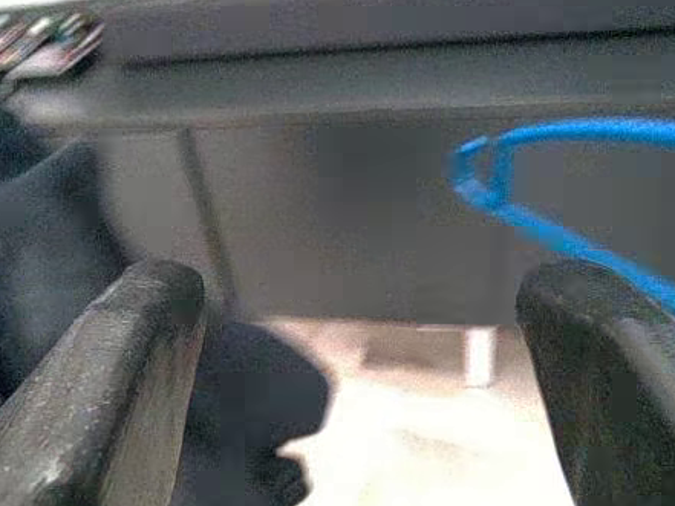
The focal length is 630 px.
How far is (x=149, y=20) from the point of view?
0.826 meters

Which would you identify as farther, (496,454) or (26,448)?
(496,454)

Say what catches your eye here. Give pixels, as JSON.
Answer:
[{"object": "blue hanger", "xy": [609, 130]}]

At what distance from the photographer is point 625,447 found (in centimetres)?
6.8

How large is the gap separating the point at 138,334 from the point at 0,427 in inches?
0.65

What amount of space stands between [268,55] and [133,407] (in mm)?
816

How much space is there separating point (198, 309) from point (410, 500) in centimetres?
89.6

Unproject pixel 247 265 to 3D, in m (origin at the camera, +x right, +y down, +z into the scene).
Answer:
(-0.124, 0.017, 0.840)

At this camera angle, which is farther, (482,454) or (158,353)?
(482,454)

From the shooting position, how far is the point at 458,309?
2.645 feet

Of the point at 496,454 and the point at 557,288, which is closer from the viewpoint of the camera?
the point at 557,288

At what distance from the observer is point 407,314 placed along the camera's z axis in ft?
2.723

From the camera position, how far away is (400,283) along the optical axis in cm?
80.0

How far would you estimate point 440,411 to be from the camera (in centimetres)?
102.3

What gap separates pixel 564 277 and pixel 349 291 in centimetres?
73.8

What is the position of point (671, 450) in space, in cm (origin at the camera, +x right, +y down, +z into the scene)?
(3.3, 1.9, 6.1)

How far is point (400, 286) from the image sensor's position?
803 millimetres

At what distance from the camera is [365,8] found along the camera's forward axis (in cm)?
77.9
